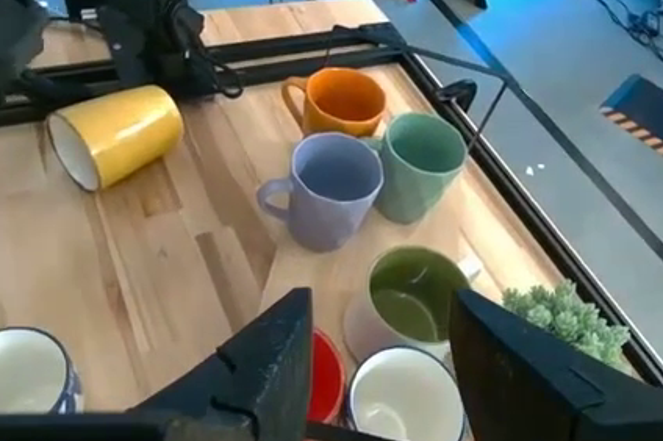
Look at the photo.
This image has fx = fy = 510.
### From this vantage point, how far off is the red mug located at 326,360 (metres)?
0.363 m

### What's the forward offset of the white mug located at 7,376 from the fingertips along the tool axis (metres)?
0.211 m

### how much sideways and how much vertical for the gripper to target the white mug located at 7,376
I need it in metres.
left 0.259 m; down 0.183 m

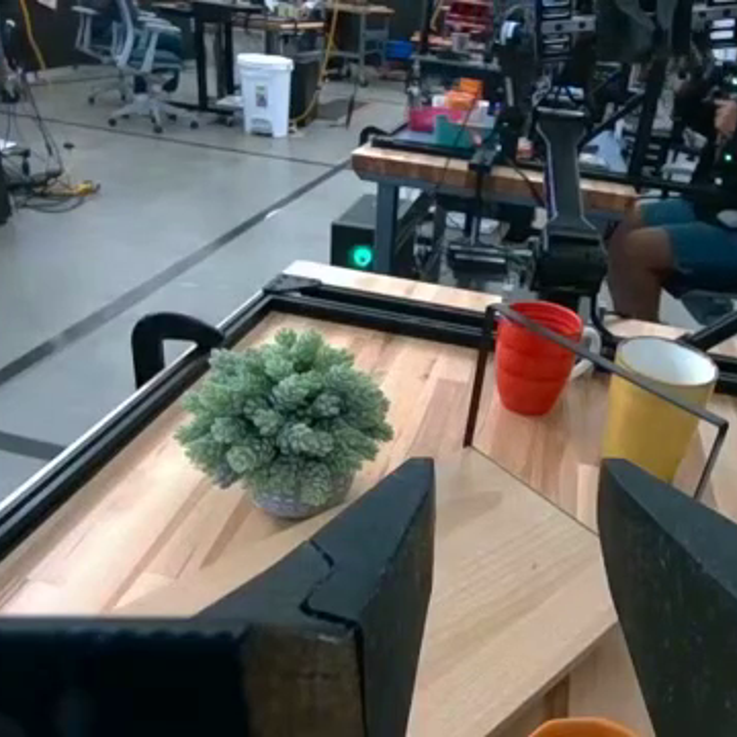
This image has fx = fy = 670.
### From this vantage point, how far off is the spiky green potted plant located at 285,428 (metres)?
0.465 m

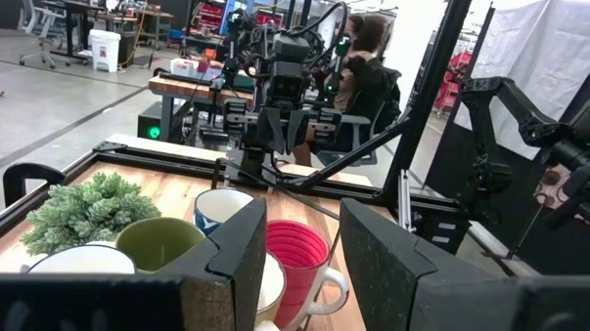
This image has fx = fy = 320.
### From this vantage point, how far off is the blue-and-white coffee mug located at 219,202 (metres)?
0.406 m

